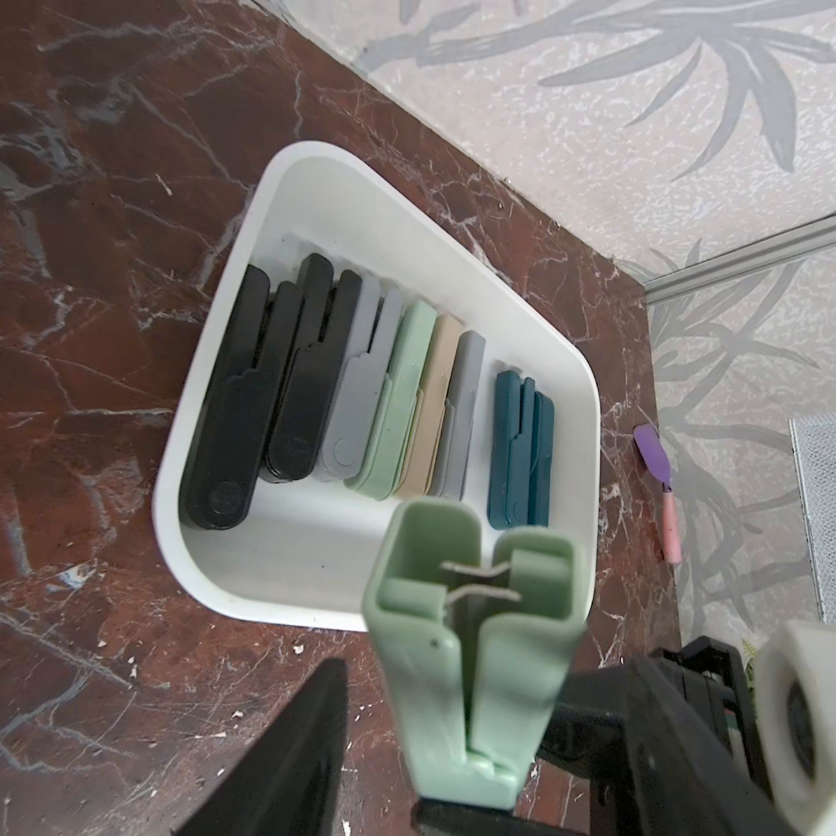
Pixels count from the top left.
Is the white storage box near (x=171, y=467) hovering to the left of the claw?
yes

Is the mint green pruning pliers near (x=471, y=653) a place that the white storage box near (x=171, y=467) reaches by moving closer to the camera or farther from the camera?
closer

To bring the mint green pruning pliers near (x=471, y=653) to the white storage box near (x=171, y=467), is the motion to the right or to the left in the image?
left

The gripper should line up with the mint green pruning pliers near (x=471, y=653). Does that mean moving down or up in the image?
up

